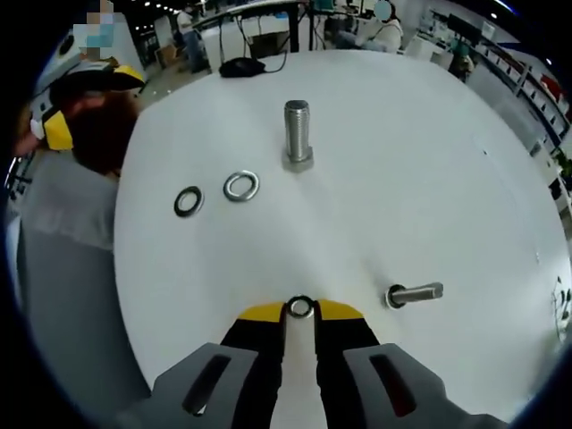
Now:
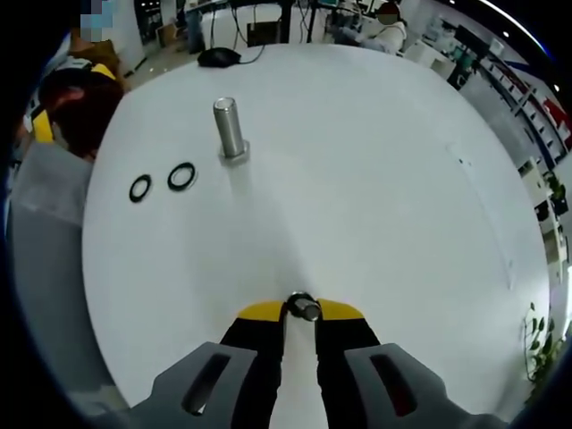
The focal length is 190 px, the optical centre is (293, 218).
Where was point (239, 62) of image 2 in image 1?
[265, 70]
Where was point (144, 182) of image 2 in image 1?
[192, 195]
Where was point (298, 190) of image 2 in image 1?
[367, 192]
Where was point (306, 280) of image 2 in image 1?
[391, 276]
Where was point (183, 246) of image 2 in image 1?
[258, 260]
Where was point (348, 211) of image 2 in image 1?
[413, 207]
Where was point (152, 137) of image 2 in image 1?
[189, 148]
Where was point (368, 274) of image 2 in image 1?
[438, 263]
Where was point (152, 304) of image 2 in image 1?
[222, 330]
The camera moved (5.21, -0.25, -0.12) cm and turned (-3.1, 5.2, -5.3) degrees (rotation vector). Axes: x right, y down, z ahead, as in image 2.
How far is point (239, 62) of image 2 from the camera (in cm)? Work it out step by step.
In image 1: (265, 70)
Lens distortion: too large to triangulate
Estimated depth ≈ 27.9 cm
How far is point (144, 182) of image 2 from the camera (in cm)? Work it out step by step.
In image 1: (192, 195)
Lens distortion: too large to triangulate
Estimated depth ≈ 16.4 cm
